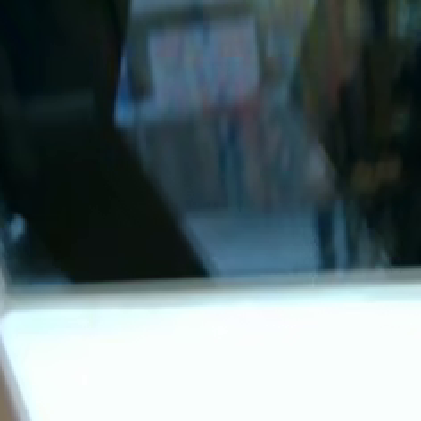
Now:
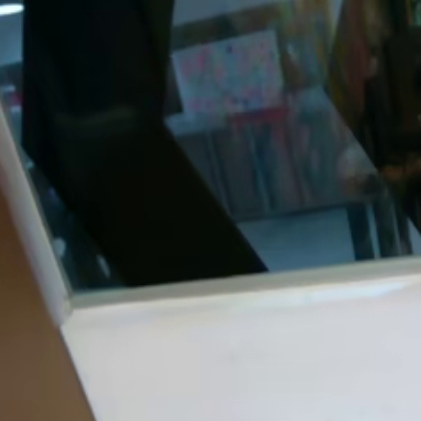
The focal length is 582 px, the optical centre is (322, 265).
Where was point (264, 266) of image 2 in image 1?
[219, 270]
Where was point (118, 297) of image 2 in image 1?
[58, 296]
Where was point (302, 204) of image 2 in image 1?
[261, 208]
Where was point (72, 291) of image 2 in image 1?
[6, 288]
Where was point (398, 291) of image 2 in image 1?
[357, 306]
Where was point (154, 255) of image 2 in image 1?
[101, 254]
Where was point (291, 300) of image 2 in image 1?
[245, 310]
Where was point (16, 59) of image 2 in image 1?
out of view
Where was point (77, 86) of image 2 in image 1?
[24, 68]
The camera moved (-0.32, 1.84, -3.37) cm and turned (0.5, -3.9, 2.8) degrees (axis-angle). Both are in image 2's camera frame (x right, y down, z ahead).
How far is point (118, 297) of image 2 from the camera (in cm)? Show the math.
In image 1: (58, 296)
Lens distortion: small
Corrected for the turn = (58, 296) rotated by (-0.5, 3.9, -2.8) degrees = (106, 312)
Parallax in y = 312 - 297 = 15 px
Pixels from centre = 312 - 265 = 47 px
Depth = (focal length · move down - pixels from centre · move ahead) / parallax = (582 · 1.84 - 47 · (-3.37)) / 15 = (1070.88 - (-158.39)) / 15 = 1229.27 / 15 = 82.0 cm
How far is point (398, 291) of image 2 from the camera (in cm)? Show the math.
In image 1: (357, 306)
Lens distortion: small
Corrected for the turn = (357, 306) rotated by (-0.5, 3.9, -2.8) degrees = (399, 309)
Parallax in y = 309 - 291 = 18 px
Pixels from centre = 309 - 265 = 44 px
Depth = (focal length · move down - pixels from centre · move ahead) / parallax = (582 · 1.84 - 44 · (-3.37)) / 18 = (1070.88 - (-148.28)) / 18 = 1219.16 / 18 = 67.7 cm
